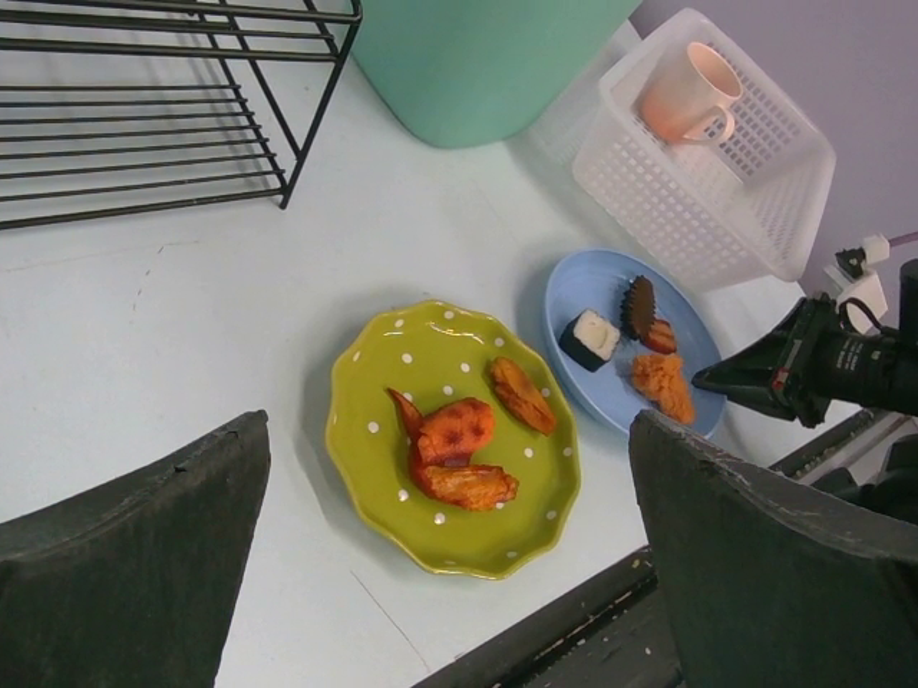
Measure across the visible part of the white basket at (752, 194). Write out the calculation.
True span ≈ 27.0 cm
Edge pixels: (612, 69), (805, 261)
Apparent span = sqrt((805 - 612)^2 + (261 - 69)^2) = 272 px
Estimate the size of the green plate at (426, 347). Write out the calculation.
True span ≈ 19.2 cm
Edge pixels: (347, 349), (561, 531)
Apparent span = sqrt((561 - 347)^2 + (531 - 349)^2) = 281 px
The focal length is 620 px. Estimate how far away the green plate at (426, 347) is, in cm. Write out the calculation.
Distance = focal length * true span / apparent span = 620 * 19.2 / 281 = 42.4 cm
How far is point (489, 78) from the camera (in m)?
0.499
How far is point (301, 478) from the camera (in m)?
0.377
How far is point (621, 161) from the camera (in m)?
0.574
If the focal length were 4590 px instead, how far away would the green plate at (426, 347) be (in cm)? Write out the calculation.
Distance = focal length * true span / apparent span = 4590 * 19.2 / 281 = 313.6 cm
